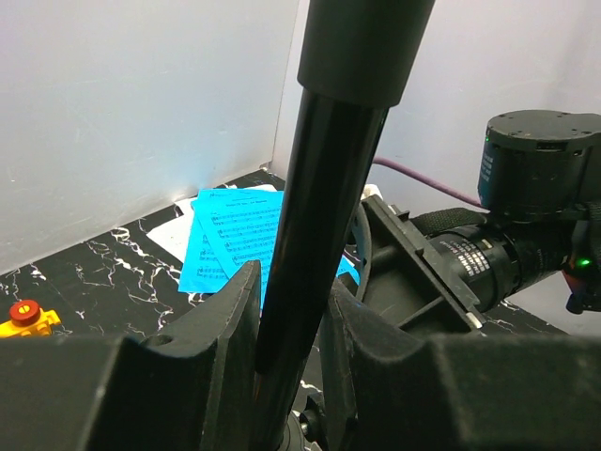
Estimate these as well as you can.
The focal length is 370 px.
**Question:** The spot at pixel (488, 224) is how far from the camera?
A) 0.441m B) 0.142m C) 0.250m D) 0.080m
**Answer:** C

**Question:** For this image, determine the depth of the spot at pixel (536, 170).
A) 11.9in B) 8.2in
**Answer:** B

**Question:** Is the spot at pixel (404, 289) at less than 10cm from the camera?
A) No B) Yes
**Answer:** A

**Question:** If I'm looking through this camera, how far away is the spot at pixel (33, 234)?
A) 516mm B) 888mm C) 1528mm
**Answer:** A

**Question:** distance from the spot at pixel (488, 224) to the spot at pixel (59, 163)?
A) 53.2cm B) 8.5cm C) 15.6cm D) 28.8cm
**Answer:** A

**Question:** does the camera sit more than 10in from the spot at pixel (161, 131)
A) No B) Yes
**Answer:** B

